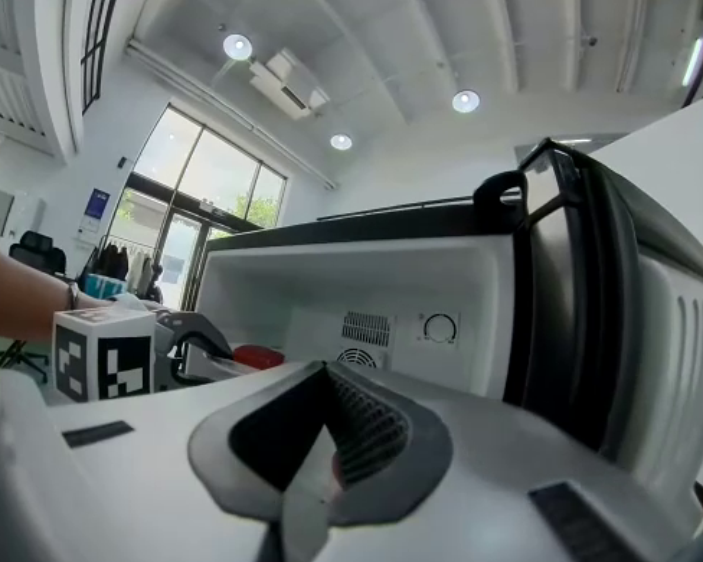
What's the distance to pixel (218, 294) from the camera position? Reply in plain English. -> Somewhere near 0.31 m.
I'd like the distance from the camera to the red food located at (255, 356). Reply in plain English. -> I'd estimate 0.29 m.
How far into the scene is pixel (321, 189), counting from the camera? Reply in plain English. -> It's about 5.44 m away.
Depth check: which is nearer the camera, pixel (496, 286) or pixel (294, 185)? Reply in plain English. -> Pixel (496, 286) is the nearer one.
